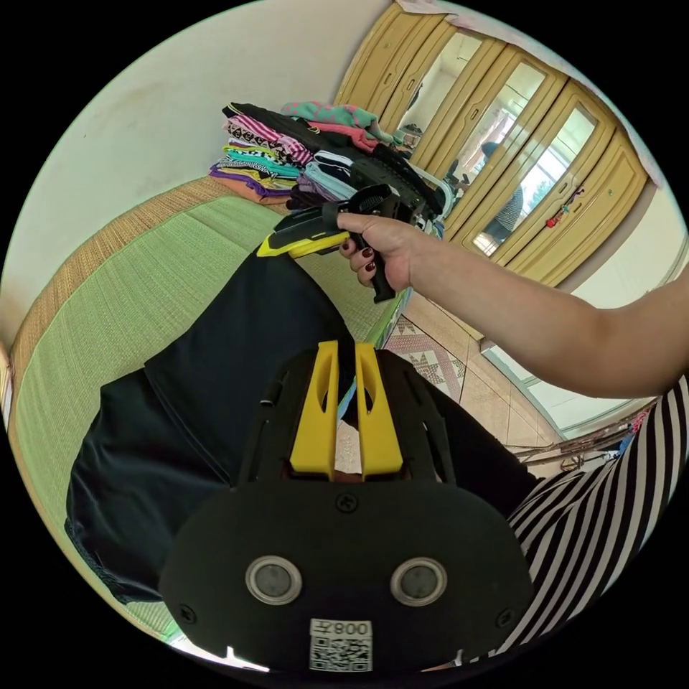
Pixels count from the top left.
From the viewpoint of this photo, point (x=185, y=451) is 10.1 in away.
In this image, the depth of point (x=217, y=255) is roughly 18.2 in.
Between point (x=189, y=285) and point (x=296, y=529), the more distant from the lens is point (x=189, y=285).
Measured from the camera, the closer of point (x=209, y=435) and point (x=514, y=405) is point (x=209, y=435).
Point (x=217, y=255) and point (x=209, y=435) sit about 18.7 in from each other.
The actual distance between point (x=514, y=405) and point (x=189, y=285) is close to 101.0 in.
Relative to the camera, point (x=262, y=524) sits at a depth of 1.6 in.
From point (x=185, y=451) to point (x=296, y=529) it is 14.4 in.
